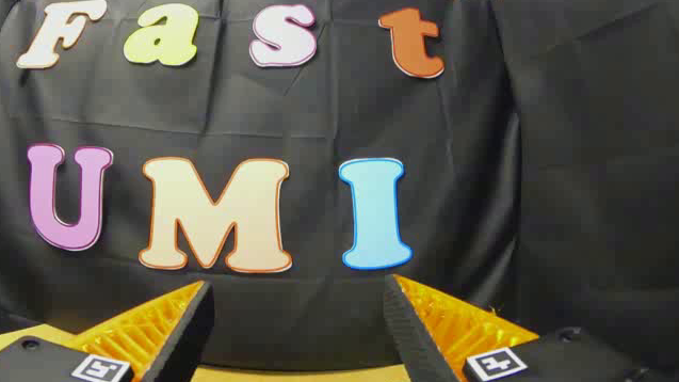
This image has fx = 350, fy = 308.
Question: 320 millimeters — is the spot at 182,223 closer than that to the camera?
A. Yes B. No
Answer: B. No

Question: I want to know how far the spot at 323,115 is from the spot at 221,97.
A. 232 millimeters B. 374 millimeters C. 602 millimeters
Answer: A. 232 millimeters

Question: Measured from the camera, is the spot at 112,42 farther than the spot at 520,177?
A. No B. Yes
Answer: A. No

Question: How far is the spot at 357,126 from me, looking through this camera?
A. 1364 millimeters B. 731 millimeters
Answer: B. 731 millimeters

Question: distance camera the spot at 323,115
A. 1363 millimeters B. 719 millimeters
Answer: B. 719 millimeters

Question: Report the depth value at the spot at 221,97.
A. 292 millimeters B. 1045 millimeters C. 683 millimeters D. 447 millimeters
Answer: C. 683 millimeters

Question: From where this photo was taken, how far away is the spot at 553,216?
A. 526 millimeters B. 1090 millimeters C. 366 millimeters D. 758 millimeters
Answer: D. 758 millimeters

